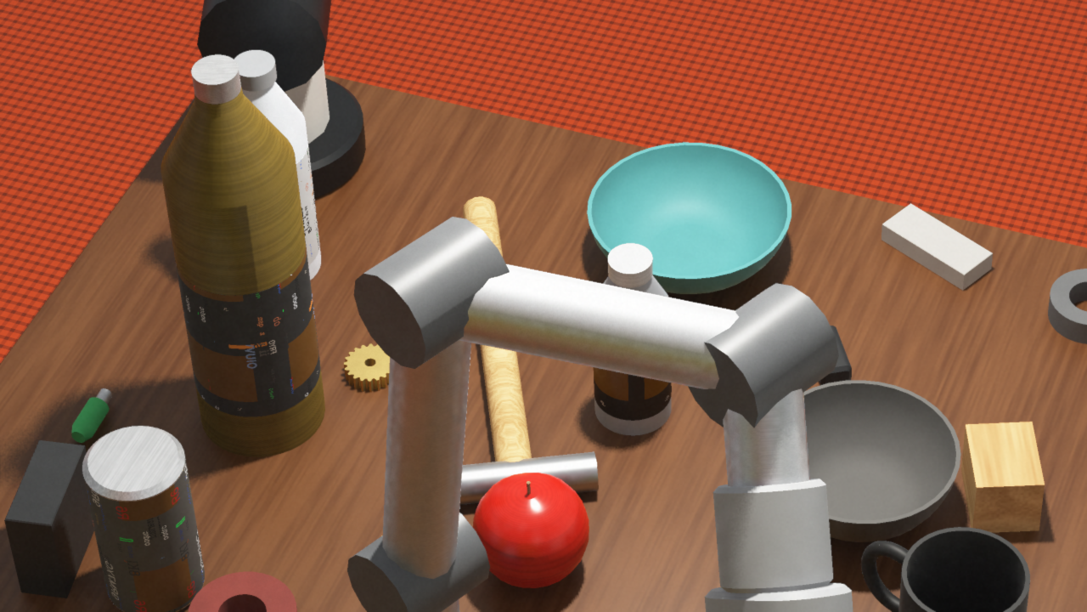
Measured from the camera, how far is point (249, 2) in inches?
84.98

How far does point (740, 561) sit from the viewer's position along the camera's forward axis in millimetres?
1657

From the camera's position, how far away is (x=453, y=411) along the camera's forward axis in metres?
1.710

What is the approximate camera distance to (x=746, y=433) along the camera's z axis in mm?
1662

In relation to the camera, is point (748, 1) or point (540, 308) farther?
point (748, 1)

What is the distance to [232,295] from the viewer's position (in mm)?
1984

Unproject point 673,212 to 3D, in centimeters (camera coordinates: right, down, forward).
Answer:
(9.7, -7.0, 225.2)

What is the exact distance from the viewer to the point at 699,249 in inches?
87.55

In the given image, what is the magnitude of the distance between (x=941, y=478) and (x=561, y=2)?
70.45 inches

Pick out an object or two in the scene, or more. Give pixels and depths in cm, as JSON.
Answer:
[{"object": "mug", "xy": [952, 573], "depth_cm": 193.5}, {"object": "gear", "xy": [368, 368], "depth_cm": 213.5}]

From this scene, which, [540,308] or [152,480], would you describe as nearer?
[540,308]

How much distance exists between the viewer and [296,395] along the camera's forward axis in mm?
2066

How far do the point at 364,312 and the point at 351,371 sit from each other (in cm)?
47.8

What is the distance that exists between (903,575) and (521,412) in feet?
1.080

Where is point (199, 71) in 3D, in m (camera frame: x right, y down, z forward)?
(-0.218, -0.149, 1.907)

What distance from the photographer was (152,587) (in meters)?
1.962

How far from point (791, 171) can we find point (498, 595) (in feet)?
5.109

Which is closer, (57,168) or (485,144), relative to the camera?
(485,144)
